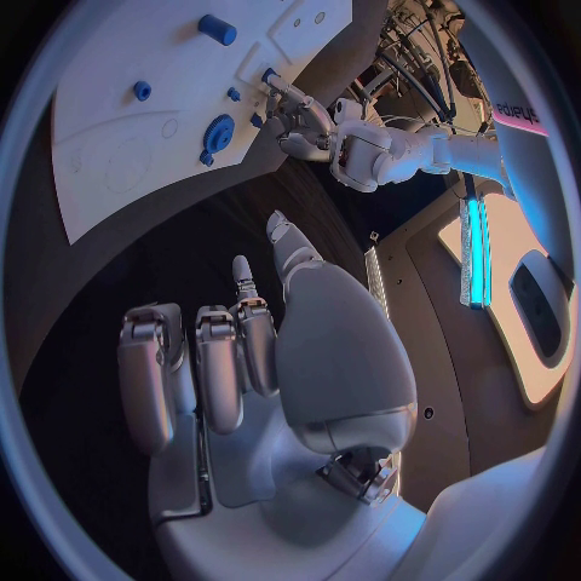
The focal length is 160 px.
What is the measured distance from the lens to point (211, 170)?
29.1 cm

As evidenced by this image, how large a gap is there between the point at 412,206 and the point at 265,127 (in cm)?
297.1

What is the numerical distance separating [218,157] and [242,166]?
15.8 centimetres

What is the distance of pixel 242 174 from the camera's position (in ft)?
1.527

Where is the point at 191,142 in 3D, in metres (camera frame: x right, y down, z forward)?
(-0.142, -0.179, 0.184)

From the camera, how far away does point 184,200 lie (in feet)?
0.965

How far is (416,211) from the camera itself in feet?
7.130

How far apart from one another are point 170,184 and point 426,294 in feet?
6.976

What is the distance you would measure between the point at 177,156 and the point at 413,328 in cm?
192.7

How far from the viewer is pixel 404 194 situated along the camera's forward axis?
2.115 m

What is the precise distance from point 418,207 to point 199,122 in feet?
10.700

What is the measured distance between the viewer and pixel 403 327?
56.87 inches

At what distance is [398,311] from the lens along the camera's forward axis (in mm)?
1585

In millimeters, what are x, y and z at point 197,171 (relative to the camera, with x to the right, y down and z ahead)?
(-167, -180, 253)

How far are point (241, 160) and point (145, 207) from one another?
263 mm

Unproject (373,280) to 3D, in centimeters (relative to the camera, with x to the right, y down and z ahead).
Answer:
(126.7, -11.2, 217.0)

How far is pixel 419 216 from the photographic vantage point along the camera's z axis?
2.111 metres

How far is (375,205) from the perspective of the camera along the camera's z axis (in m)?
2.304

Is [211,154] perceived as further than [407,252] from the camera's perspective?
No
